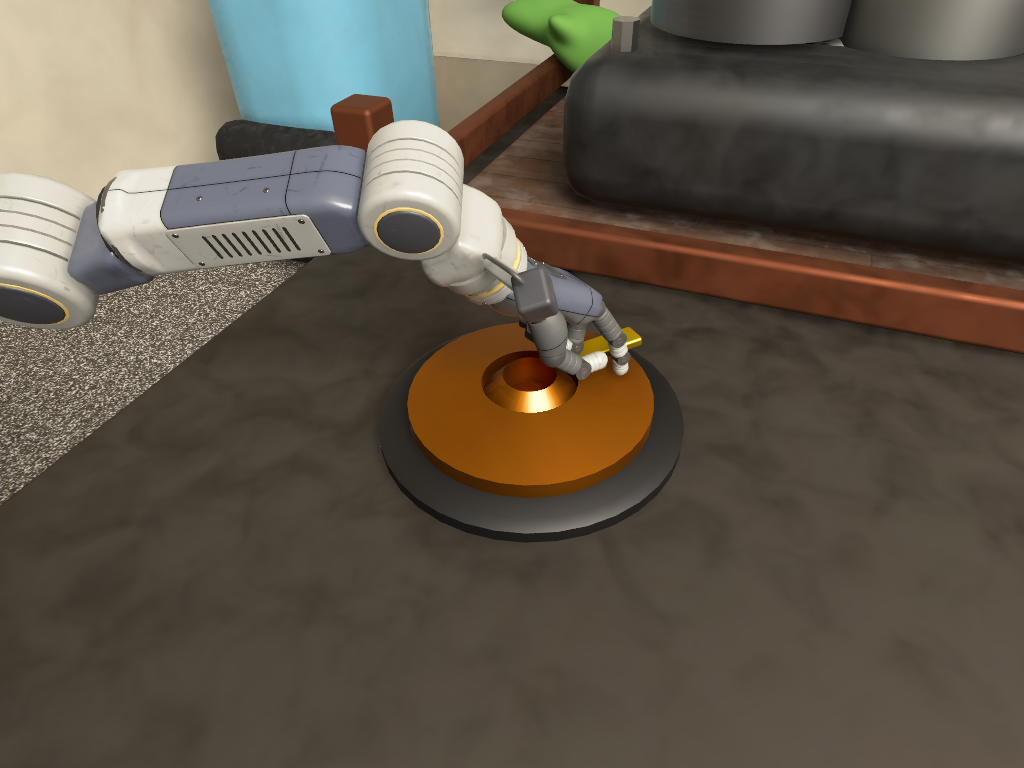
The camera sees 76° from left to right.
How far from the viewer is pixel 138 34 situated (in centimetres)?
241.4

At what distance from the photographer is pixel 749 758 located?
0.399 meters

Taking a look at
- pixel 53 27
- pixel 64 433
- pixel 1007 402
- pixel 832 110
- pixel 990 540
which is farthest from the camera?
pixel 53 27

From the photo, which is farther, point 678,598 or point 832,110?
point 832,110

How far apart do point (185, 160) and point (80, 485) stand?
8.438 feet

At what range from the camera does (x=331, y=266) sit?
2.865 ft

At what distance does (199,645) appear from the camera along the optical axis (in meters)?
0.465

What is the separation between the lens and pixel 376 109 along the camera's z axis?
0.808 meters

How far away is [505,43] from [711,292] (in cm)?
206.7

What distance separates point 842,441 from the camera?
1.974 feet

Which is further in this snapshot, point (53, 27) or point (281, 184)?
point (53, 27)

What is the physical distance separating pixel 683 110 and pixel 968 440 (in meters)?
0.486

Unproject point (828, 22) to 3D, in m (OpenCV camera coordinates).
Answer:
(0.396, -0.453, 0.815)

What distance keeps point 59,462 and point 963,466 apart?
2.696ft

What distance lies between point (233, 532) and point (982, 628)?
57.1cm

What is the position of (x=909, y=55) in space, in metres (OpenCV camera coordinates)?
(0.484, -0.400, 0.793)

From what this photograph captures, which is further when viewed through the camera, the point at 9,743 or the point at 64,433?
the point at 64,433

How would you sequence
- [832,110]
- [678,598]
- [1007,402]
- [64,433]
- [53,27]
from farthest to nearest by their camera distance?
[53,27] → [64,433] → [832,110] → [1007,402] → [678,598]

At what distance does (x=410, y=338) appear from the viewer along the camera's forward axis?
74.3 centimetres

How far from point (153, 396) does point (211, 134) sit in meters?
2.580

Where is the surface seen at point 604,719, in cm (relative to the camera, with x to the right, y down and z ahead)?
(6.0, 21.6, 41.9)

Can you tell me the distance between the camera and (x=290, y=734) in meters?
0.417

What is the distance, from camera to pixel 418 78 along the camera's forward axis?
2.315 m
